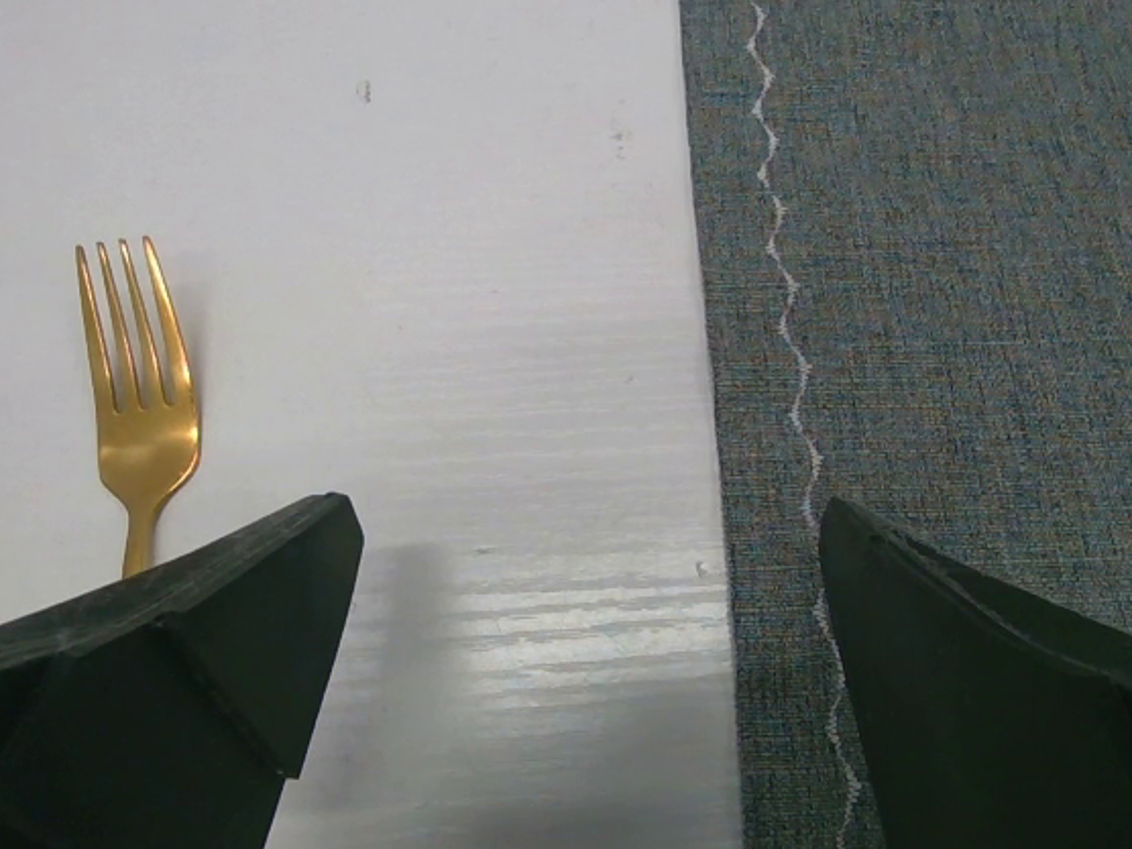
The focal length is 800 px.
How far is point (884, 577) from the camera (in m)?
0.116
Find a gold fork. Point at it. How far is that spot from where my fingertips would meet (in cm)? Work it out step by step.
Where the fingertips would meet: at (585, 510), depth ≈ 15.0 cm
Gold fork: at (149, 430), depth ≈ 18.7 cm
Forward = object depth - fingertip depth = 18.7 - 15.0 = 3.7 cm
Right of the fingertips ≈ -10.5 cm
Down from the fingertips ≈ -1.4 cm
Total distance = √(forward² + right² + down²) = √(3.7² + (-10.5)² + (-1.4)²) = 11.2 cm
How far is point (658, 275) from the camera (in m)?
0.202
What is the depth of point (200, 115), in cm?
22.4
